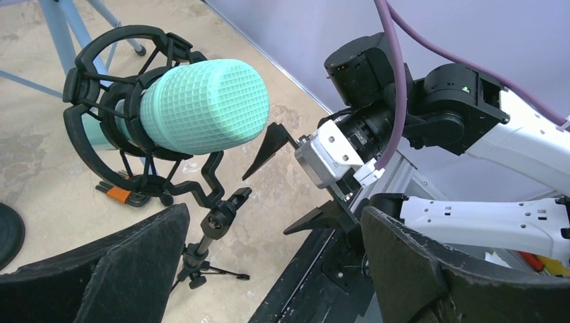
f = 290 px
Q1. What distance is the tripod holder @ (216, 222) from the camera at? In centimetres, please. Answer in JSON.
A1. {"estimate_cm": 20.7}

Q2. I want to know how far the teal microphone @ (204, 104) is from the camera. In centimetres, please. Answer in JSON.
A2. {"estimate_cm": 11.7}

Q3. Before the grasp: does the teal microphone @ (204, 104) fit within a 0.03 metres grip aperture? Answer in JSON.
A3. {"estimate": false}

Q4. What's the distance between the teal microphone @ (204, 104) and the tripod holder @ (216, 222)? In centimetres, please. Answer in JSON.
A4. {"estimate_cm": 11.3}

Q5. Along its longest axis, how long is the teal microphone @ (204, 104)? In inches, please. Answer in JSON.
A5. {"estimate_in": 2.6}

